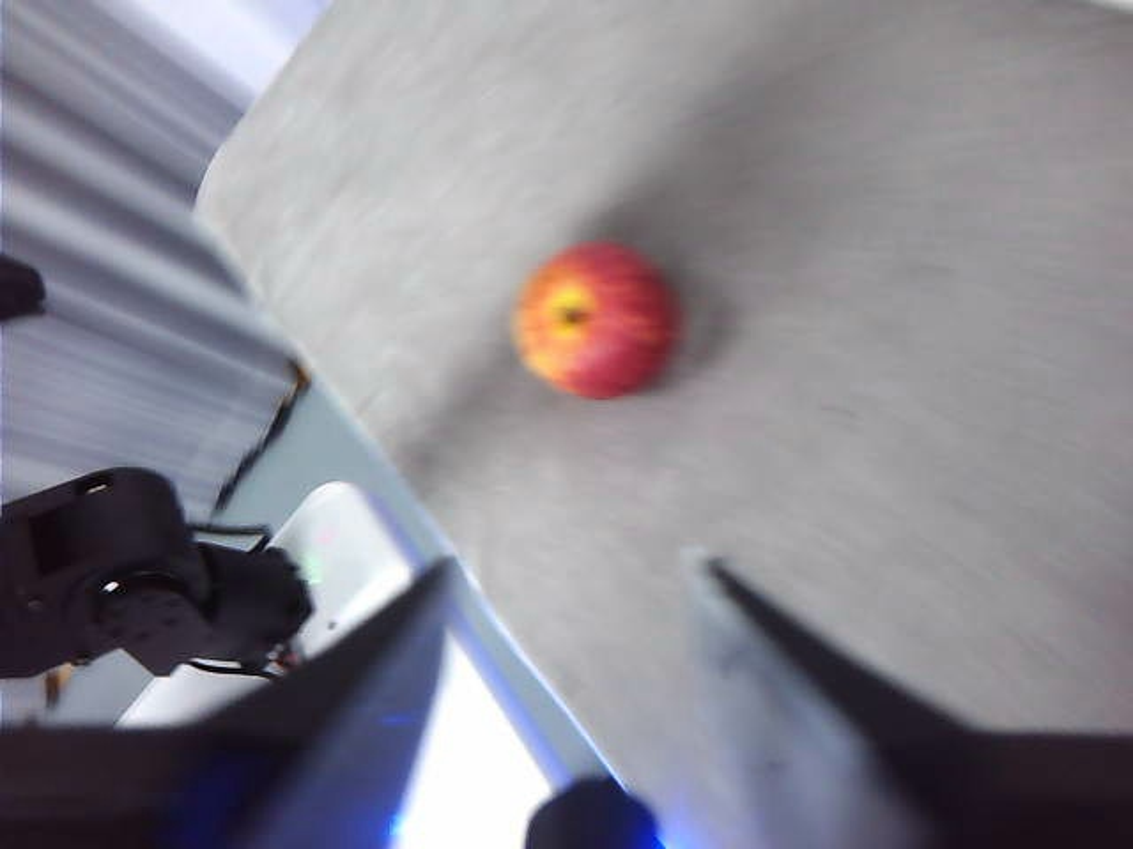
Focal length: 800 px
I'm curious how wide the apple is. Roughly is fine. 0.08 meters
